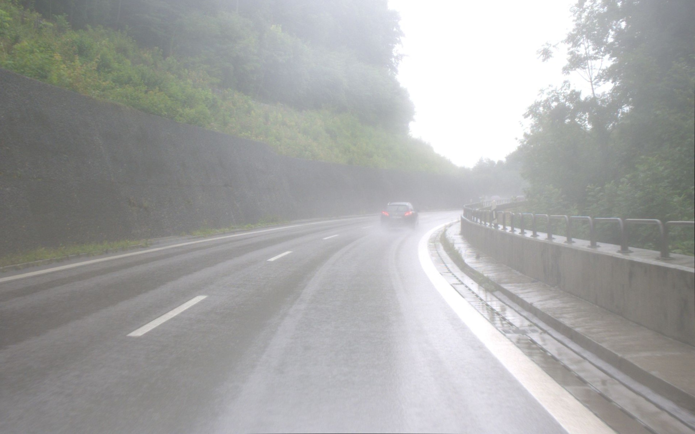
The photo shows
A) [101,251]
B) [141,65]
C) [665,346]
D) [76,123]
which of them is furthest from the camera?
[141,65]

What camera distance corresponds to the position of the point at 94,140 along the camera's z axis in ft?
128

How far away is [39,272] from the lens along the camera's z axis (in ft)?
81.8

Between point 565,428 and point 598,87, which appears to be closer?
point 565,428

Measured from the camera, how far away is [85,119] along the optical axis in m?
38.6

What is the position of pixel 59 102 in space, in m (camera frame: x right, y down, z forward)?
(-8.35, -3.19, 36.22)

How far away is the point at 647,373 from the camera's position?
10206mm

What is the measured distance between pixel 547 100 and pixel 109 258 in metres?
19.3

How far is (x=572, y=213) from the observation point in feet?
138

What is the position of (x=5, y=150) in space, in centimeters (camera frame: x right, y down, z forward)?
(-817, -149, 2984)

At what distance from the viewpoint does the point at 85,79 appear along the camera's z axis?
42.8 metres

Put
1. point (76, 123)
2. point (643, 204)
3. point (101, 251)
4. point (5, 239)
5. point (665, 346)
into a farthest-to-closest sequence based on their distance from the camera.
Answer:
1. point (76, 123)
2. point (643, 204)
3. point (101, 251)
4. point (5, 239)
5. point (665, 346)

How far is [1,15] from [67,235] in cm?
2567

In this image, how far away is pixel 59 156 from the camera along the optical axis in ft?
112

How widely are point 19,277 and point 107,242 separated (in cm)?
1051

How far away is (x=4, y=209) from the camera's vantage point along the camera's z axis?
91.9ft

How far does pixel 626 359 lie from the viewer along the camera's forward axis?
434 inches

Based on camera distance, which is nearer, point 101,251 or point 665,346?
point 665,346

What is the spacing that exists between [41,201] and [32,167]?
99 centimetres

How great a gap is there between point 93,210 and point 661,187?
1602cm

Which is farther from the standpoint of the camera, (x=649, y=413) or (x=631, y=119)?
(x=631, y=119)

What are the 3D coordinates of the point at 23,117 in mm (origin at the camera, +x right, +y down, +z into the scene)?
(-8353, -2454, 32228)

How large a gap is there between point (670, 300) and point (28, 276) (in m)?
14.4
